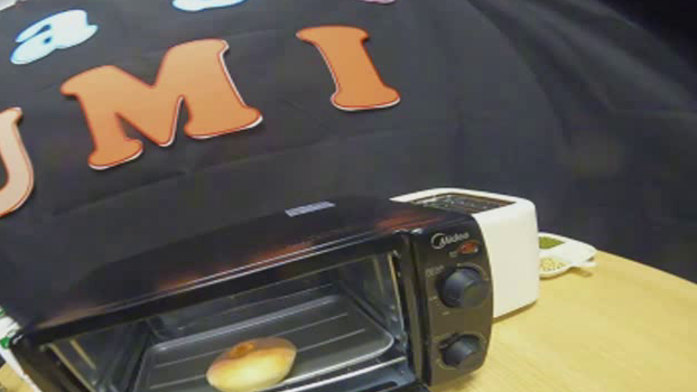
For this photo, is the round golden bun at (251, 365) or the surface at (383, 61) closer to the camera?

round golden bun at (251, 365)

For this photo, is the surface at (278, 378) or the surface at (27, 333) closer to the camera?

surface at (27, 333)

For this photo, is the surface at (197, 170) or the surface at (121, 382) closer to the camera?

surface at (121, 382)

